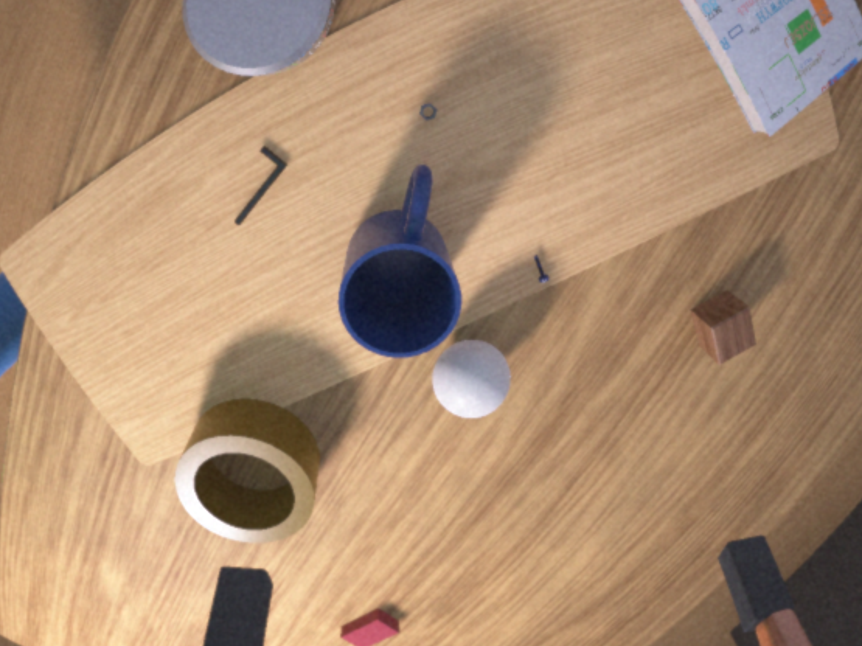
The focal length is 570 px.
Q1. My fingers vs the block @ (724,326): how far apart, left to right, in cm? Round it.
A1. Right by 20 centimeters.

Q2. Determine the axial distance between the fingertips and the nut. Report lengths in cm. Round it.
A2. ~28 centimeters.

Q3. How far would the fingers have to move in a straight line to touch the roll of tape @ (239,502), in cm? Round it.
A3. ~36 centimeters.

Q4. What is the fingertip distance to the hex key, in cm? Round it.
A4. ~29 centimeters.

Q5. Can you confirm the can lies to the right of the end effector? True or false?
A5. False.

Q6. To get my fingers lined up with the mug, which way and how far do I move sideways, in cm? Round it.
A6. Left by 3 centimeters.

